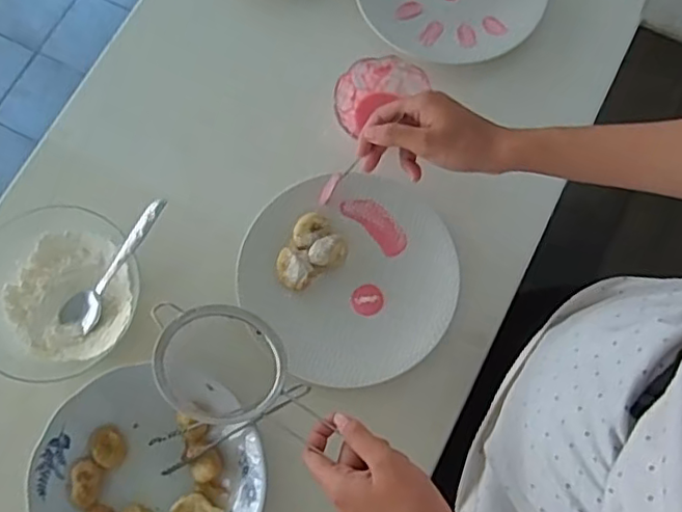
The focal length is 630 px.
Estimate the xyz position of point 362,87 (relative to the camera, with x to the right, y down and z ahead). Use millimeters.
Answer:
(22, -171, 652)

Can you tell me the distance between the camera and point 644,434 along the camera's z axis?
1.068ft

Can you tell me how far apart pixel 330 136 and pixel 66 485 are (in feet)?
1.387

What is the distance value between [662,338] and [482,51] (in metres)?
0.390

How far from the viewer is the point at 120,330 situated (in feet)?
1.866

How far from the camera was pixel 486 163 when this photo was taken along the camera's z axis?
0.492 metres

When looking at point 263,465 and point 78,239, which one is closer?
point 263,465

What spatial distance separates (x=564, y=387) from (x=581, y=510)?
0.253 ft

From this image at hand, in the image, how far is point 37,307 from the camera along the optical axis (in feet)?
1.965

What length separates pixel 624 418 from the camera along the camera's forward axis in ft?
1.179

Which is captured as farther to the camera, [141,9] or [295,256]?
[141,9]

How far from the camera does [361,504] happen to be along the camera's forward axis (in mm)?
403

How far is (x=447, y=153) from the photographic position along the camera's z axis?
48.8 centimetres

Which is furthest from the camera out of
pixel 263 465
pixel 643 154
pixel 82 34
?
pixel 82 34

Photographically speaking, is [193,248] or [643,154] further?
[193,248]

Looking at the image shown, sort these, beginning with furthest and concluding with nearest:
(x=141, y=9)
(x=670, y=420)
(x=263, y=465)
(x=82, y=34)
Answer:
(x=82, y=34) → (x=141, y=9) → (x=263, y=465) → (x=670, y=420)

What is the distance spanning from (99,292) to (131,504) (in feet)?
0.636

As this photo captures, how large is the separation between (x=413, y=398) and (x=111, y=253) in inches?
12.23

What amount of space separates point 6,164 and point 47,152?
992 millimetres

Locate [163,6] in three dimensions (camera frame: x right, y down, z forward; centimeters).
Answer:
(-18.8, -26.4, 68.1)

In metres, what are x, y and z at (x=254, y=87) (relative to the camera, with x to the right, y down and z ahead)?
(-0.091, -0.177, 0.675)

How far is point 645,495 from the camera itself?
303 mm

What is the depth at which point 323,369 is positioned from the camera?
570 mm
